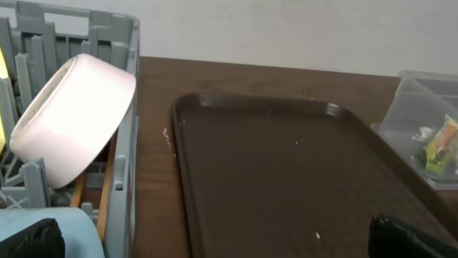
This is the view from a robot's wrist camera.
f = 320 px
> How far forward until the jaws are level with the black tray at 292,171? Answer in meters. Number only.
0.243
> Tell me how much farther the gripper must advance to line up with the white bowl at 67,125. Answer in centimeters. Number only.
13.4
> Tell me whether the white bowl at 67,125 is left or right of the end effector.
left
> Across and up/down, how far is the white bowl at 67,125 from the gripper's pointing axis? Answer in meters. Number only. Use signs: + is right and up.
(-0.104, -0.030)
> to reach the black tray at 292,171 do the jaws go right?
yes
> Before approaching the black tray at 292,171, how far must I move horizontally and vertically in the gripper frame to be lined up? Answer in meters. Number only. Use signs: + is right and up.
(0.097, -0.147)
